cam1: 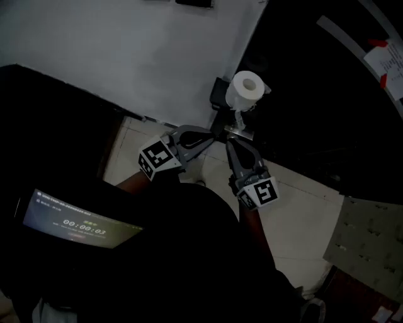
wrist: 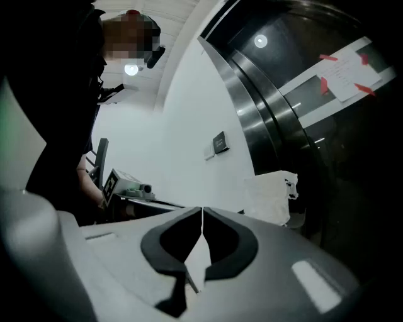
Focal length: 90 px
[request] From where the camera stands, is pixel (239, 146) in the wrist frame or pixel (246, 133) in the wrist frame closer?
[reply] pixel (246, 133) in the wrist frame
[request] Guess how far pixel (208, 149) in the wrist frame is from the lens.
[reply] about 52.3 centimetres
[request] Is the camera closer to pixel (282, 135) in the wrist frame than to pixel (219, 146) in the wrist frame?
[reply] yes
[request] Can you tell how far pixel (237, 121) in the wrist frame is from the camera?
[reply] about 37.2 centimetres
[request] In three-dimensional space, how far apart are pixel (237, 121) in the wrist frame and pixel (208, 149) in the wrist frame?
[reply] about 21.5 centimetres
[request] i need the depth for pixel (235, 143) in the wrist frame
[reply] about 37.9 centimetres
